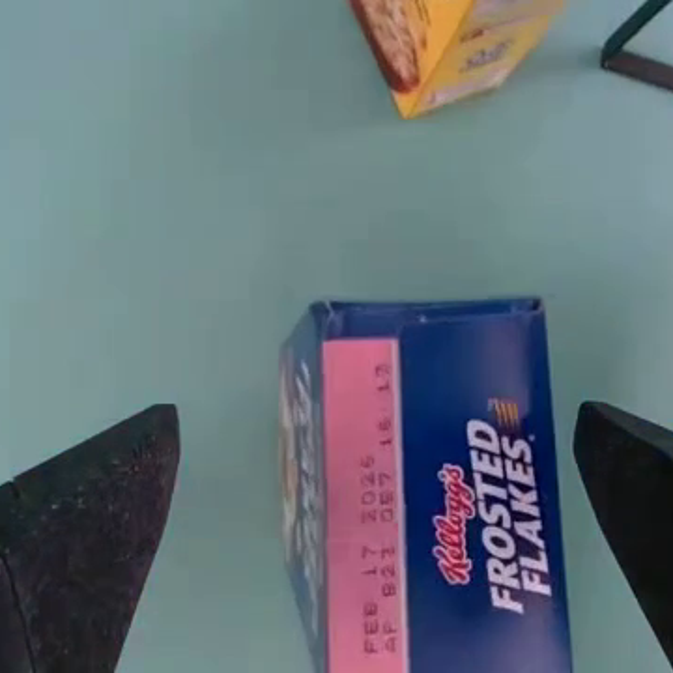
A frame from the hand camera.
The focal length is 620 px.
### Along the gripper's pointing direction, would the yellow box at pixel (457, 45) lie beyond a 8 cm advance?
yes

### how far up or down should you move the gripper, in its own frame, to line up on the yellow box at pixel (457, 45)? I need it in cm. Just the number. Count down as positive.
-7.1

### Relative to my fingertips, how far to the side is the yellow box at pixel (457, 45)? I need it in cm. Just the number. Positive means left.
-2.1

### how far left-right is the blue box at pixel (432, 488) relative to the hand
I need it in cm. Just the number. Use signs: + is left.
-0.2

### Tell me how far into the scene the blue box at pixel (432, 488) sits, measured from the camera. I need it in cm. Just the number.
9.7

